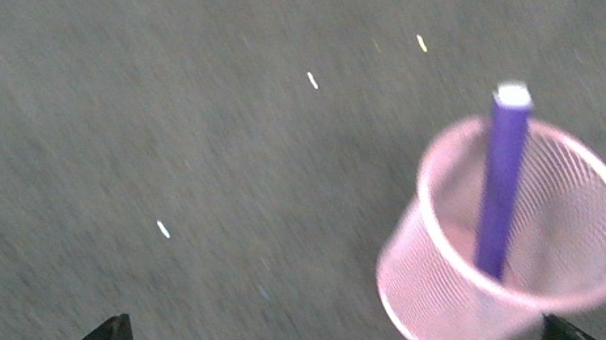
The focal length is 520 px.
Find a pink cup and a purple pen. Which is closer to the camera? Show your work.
Pink cup: at (573, 245), depth ≈ 22.6 cm
Purple pen: at (512, 101), depth ≈ 20.3 cm
Compare the depths: 20.3 < 22.6
Closer: purple pen
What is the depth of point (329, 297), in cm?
28.7
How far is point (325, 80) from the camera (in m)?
0.37
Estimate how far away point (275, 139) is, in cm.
34.1
